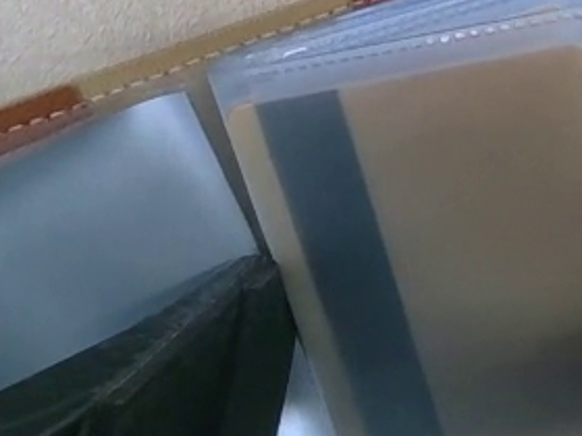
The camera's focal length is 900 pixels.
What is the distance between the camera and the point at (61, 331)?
Somewhere near 14.9 cm.

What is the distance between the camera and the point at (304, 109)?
Somewhere near 13.2 cm.

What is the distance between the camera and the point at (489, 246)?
Somewhere near 13.6 cm.

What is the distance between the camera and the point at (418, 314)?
Somewhere near 14.2 cm.

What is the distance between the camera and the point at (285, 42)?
Somewhere near 13.9 cm.

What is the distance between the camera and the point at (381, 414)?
Somewhere near 15.2 cm.

